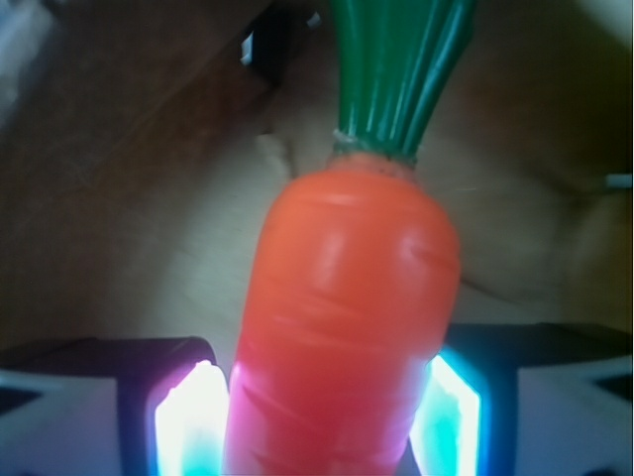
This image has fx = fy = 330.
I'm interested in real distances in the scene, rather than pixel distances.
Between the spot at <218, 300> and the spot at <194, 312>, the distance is 1.4 cm.
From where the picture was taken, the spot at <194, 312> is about 16.0 cm away.
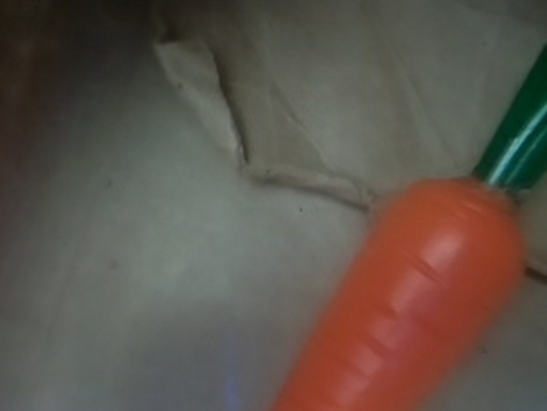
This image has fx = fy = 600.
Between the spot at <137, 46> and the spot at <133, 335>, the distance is 6.1 cm.
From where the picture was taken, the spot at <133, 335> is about 12.2 cm away.
